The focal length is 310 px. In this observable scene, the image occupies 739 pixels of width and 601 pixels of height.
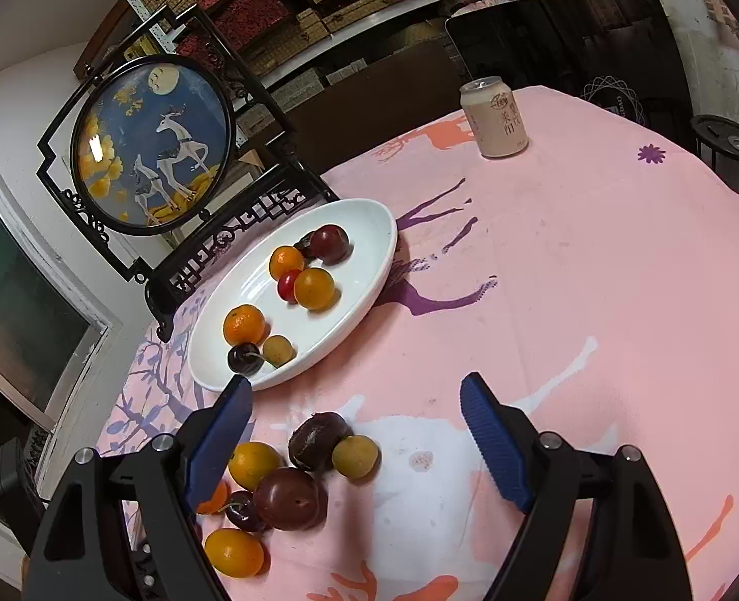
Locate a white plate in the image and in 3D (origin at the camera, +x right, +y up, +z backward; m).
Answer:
[363, 238], at (-0.006, 0.065, -0.321)

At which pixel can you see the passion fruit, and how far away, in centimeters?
[317, 439], 16.2 centimeters

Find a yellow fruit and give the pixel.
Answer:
(356, 455)

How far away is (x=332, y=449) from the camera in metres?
0.162

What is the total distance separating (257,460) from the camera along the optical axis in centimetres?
17.0

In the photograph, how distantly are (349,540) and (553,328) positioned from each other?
166 mm

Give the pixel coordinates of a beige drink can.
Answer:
(494,118)

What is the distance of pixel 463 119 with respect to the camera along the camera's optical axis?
17.93 inches

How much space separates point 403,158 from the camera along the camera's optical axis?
0.451 meters

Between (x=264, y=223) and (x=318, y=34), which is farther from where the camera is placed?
(x=318, y=34)

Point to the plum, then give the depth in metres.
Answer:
[289, 497], 0.140 metres

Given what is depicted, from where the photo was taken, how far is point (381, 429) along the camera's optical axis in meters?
0.180

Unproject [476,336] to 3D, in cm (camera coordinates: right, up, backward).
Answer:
(6.7, -2.3, -18.8)

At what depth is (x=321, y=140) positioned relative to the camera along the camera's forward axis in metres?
1.066

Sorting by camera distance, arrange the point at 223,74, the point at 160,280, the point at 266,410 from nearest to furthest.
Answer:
the point at 266,410 → the point at 223,74 → the point at 160,280

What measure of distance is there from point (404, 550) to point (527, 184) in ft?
0.997

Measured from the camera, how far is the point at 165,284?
0.492 metres

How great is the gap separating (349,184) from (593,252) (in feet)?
1.292

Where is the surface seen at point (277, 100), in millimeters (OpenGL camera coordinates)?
(-354, 782, -1006)

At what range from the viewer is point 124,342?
1056 millimetres

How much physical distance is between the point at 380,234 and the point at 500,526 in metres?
0.255

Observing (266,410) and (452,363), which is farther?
(266,410)
